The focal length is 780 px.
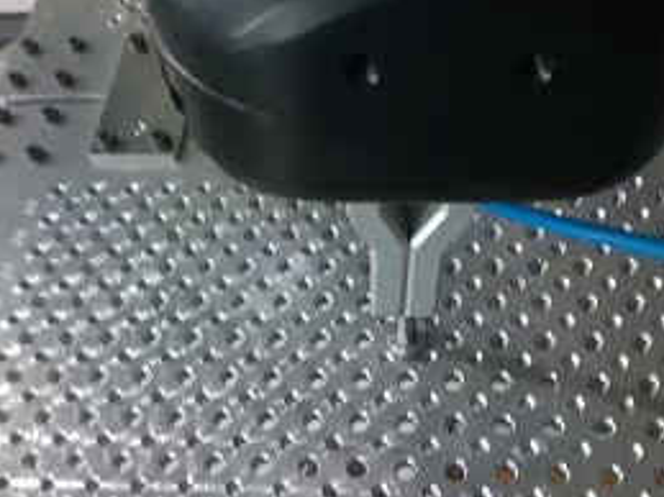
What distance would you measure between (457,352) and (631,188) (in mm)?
125

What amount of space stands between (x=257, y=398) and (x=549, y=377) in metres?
0.127

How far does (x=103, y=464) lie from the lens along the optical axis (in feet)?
1.089

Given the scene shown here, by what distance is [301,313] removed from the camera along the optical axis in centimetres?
36.4

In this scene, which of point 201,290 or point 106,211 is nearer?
point 201,290

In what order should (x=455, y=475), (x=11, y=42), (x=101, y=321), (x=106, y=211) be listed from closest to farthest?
(x=455, y=475) < (x=101, y=321) < (x=106, y=211) < (x=11, y=42)

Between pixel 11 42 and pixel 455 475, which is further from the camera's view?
pixel 11 42

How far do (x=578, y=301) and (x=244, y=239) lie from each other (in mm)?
163

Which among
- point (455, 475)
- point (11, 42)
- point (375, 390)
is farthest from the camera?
point (11, 42)

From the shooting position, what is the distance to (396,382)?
0.338 metres

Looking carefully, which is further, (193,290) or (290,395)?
(193,290)

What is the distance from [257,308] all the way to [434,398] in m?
0.094

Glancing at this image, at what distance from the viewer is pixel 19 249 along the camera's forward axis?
405 millimetres

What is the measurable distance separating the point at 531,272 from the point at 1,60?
37.3 cm

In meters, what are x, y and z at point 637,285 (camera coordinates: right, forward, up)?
(0.138, 0.351, -0.017)

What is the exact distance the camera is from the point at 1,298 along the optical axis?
1.273 ft

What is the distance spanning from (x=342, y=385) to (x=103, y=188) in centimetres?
17.8

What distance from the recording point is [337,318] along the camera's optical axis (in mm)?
361

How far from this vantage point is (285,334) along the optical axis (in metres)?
0.358

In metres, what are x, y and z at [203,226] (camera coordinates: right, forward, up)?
(-0.066, 0.400, 0.011)

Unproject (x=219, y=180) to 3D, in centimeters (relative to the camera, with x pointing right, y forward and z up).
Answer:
(-6.0, 41.7, 3.6)

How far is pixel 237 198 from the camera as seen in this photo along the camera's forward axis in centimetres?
40.8

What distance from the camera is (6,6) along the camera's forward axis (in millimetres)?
1612
